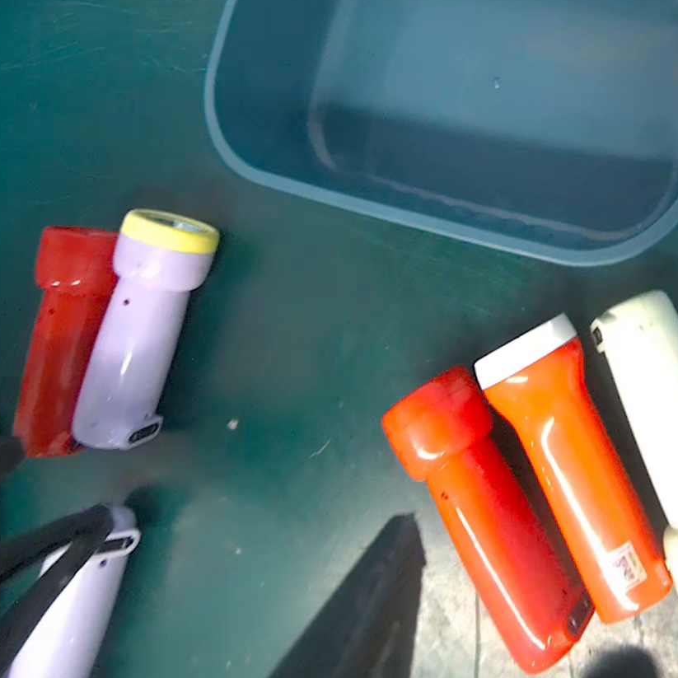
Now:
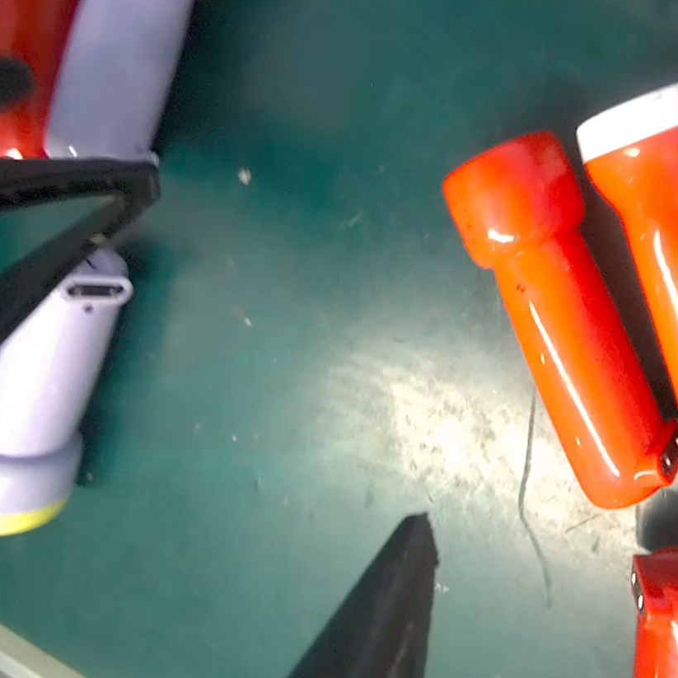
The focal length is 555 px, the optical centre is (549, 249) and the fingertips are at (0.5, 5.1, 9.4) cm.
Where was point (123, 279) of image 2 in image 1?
[133, 530]
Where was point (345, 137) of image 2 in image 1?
[310, 382]
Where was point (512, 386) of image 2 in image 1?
[458, 574]
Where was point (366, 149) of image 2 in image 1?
[327, 389]
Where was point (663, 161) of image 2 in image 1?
[538, 382]
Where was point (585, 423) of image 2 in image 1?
[507, 602]
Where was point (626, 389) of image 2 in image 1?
[537, 566]
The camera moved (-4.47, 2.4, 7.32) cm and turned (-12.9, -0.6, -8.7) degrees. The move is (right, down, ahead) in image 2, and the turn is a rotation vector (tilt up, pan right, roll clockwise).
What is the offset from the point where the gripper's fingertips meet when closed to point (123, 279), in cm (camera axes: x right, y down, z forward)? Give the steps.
Same point in image 1: (133, 530)
Lens distortion: small, but non-square pixels can throw off triangulation
Depth by eye ~ 25.8 cm
Right of the camera = (x - centre x) * depth / focal length = (123 - 549) * 25.8 / 555 = -19.8 cm
Down from the camera = (y - centre y) * depth / focal length = (279 - 249) * 25.8 / 555 = 1.4 cm
From the fingertips = (right, down, depth) - fingertips = (-19.8, 1.4, 25.8) - (0.5, 5.1, 9.4) = (-20.3, -3.7, 16.4) cm
Would the fingertips close on that exact spot? no
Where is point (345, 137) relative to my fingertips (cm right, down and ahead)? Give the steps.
Same point in image 1: (310, 382)
Lens distortion: small, but non-square pixels can throw off triangulation
Depth by eye ~ 24.3 cm
Right of the camera ~ -9.0 cm
Down from the camera ~ -4.5 cm
From the fingertips = (right, down, depth) - fingertips = (-9.0, -4.5, 24.3) - (0.5, 5.1, 9.4) = (-9.5, -9.6, 14.9) cm
Would the fingertips close on that exact spot? no
